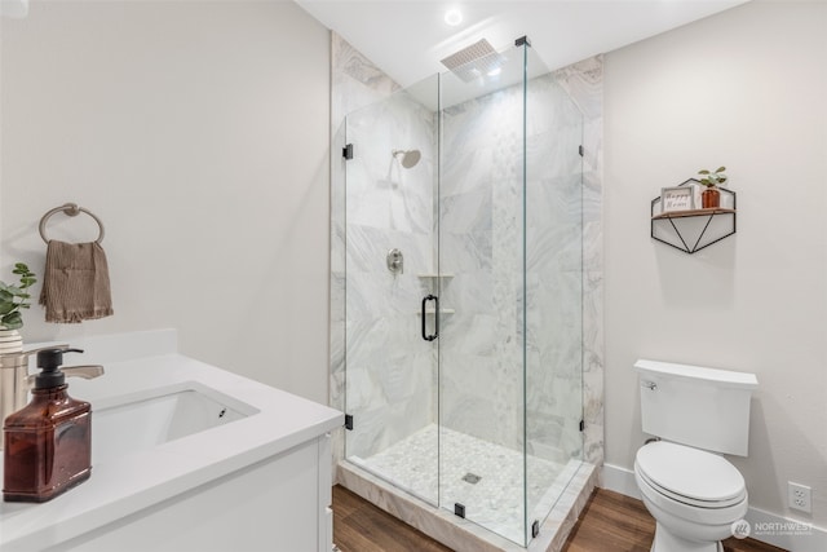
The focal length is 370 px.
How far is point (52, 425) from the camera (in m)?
0.516
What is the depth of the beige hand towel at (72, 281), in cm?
117.7
